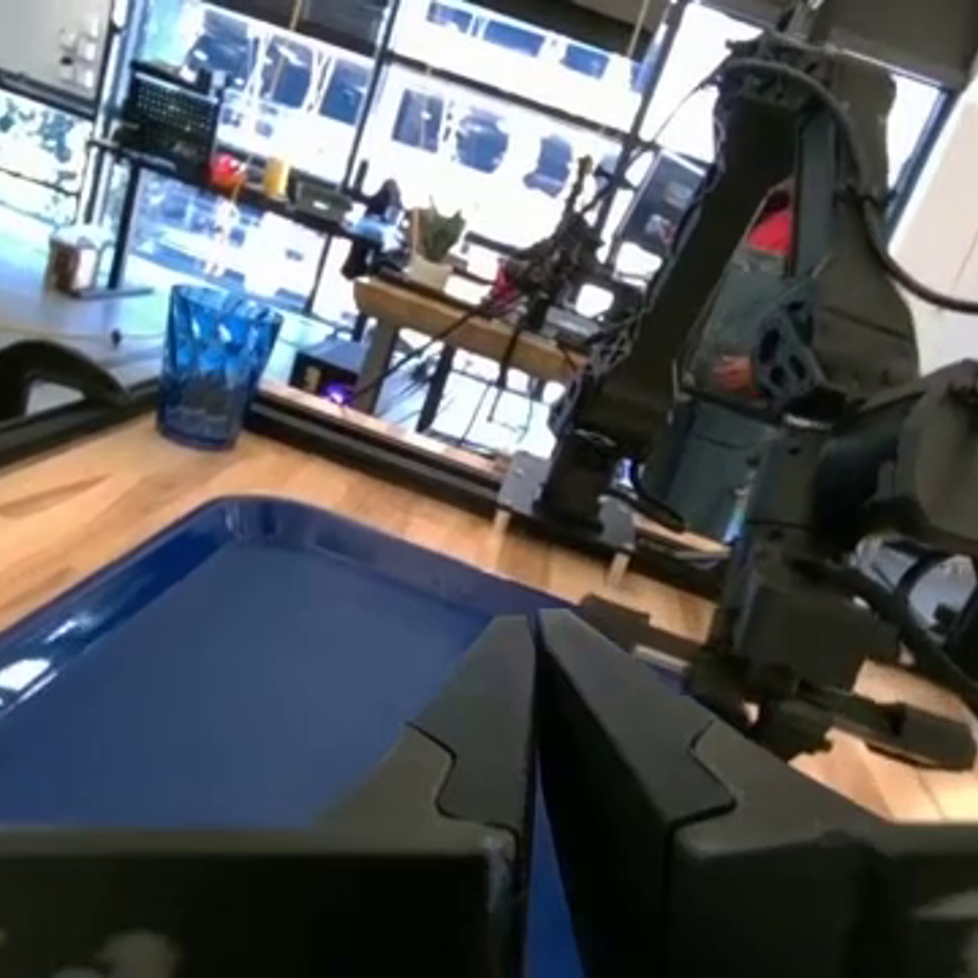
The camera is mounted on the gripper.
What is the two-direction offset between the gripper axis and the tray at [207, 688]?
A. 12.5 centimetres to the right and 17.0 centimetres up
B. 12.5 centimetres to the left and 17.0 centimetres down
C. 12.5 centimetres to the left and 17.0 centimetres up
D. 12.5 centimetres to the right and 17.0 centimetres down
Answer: B
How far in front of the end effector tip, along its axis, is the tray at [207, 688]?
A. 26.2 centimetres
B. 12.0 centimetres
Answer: A
